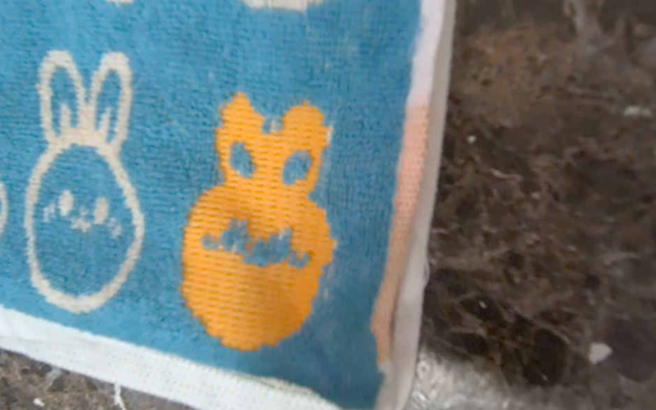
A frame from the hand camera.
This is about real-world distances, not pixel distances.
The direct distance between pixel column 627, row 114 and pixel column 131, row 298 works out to 13.1 centimetres.
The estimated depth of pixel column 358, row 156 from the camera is 10.8 centimetres.
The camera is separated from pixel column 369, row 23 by 10.1 centimetres.
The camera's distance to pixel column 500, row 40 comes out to 10.2 centimetres.
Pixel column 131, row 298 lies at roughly 13.5 centimetres from the camera.
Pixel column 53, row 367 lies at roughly 16.6 centimetres from the camera.
